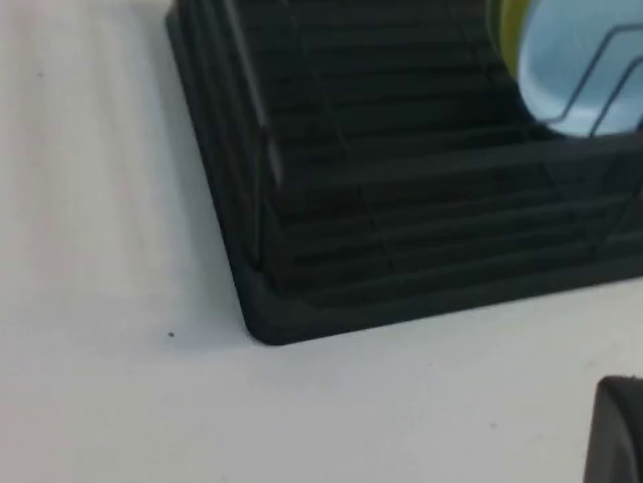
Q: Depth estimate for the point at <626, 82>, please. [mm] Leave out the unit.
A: 513
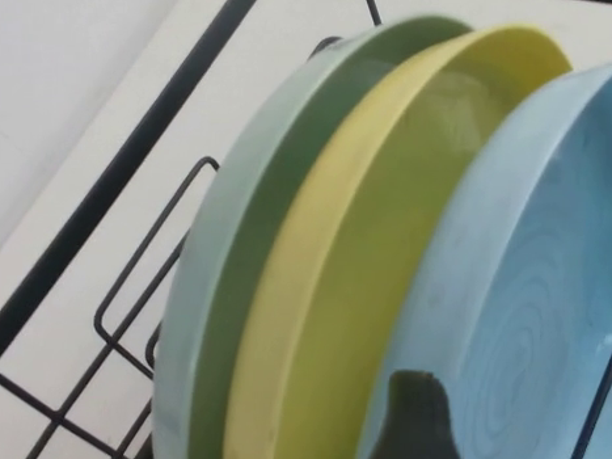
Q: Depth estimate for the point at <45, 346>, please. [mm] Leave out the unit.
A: 439
